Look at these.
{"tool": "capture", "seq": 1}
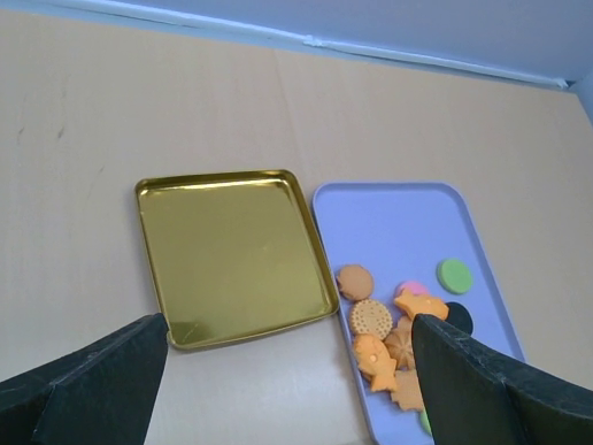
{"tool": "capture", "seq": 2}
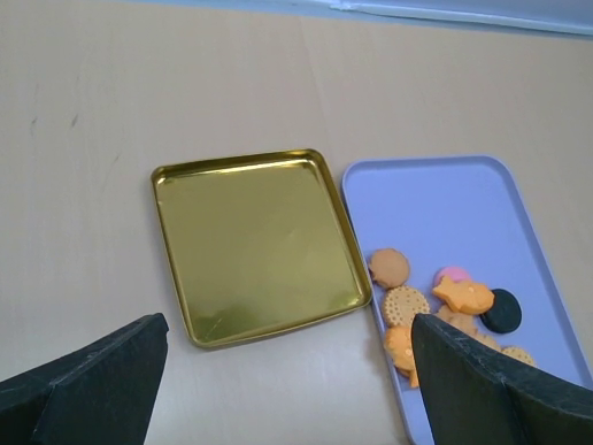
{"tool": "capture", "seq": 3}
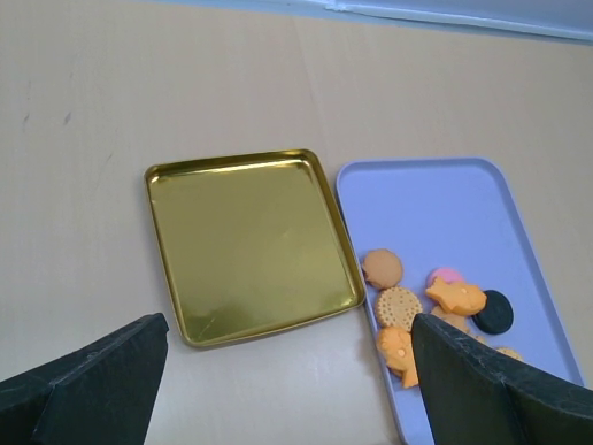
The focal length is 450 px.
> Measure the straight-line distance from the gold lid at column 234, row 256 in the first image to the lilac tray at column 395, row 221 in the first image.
20.6 centimetres
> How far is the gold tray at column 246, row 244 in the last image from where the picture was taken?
41.9 centimetres
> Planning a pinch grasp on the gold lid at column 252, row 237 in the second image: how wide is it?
17.6 centimetres
